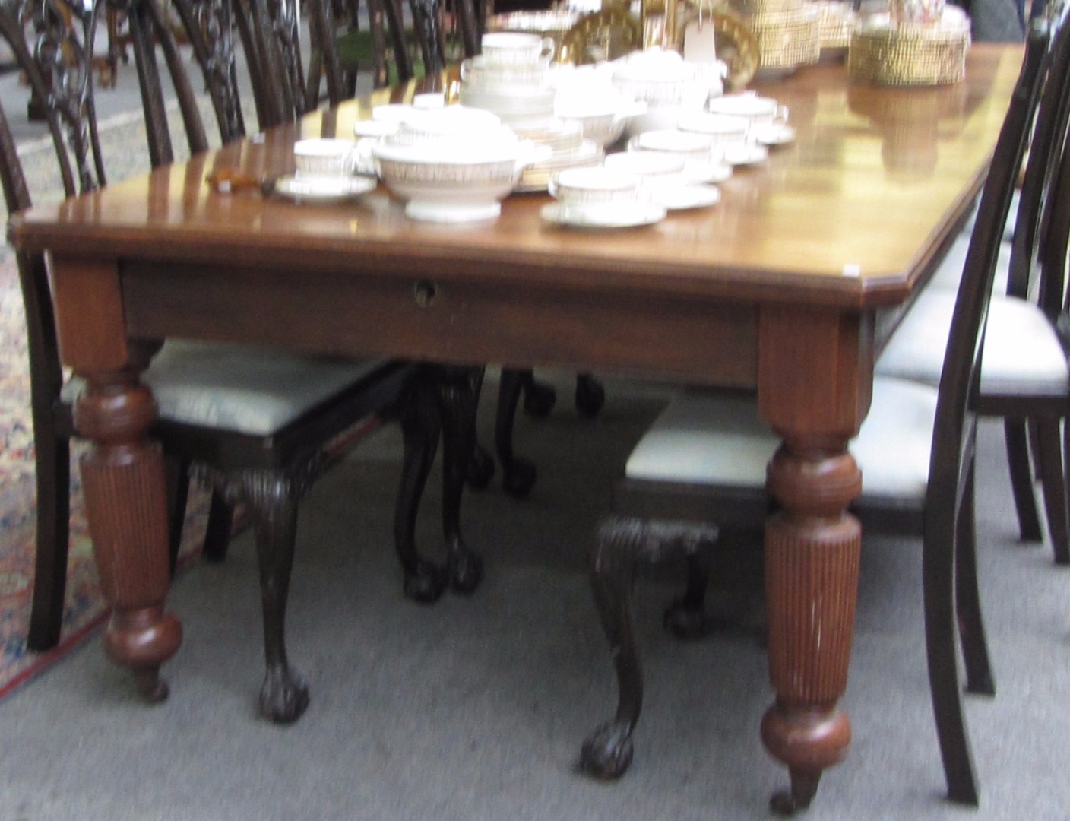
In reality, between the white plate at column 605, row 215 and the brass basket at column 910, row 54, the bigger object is the brass basket.
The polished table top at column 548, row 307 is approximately 1.3 m in width.
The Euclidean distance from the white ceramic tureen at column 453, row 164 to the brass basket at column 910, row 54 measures 1.8 m.
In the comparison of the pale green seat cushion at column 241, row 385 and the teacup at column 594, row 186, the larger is the pale green seat cushion.
